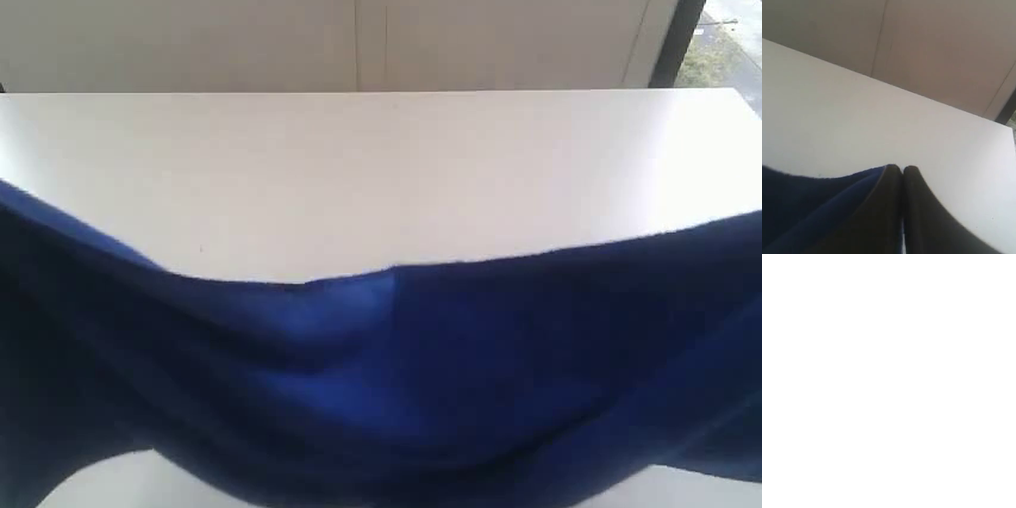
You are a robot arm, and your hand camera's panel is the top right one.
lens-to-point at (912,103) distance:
31in
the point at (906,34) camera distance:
40in
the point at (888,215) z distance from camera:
3in
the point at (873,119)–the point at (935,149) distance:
7in
